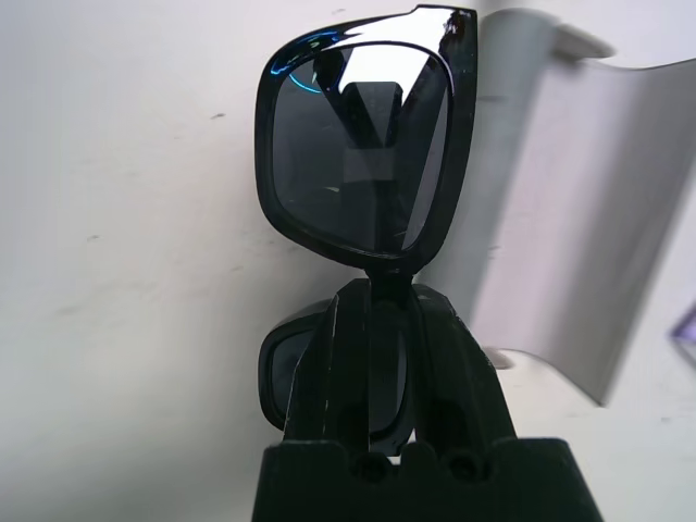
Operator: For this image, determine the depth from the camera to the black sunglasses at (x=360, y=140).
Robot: 0.111 metres, roughly.
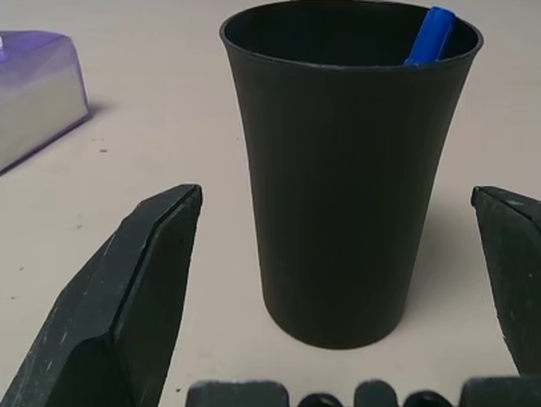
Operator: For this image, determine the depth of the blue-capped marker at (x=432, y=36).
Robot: 0.175 metres, roughly.
